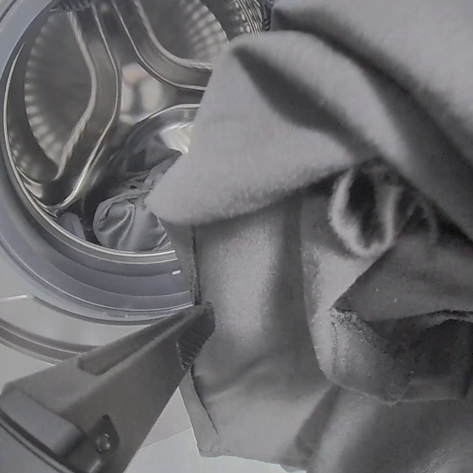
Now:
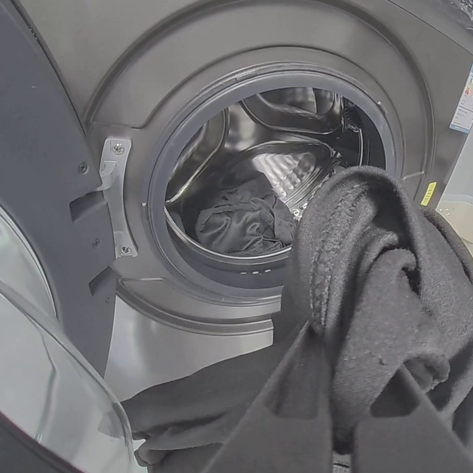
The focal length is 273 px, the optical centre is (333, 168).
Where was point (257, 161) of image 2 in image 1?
[167, 134]
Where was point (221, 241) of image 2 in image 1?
[127, 238]
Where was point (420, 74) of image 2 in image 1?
out of view
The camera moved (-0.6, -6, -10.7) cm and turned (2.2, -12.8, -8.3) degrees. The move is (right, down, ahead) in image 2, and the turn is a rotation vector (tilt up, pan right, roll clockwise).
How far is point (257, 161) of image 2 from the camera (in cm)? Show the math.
Match in image 1: (167, 134)
Lens distortion: too large to triangulate
Depth ~ 60.1 cm
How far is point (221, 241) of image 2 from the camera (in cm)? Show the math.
Match in image 1: (127, 238)
Lens distortion: too large to triangulate
Depth ~ 44.8 cm
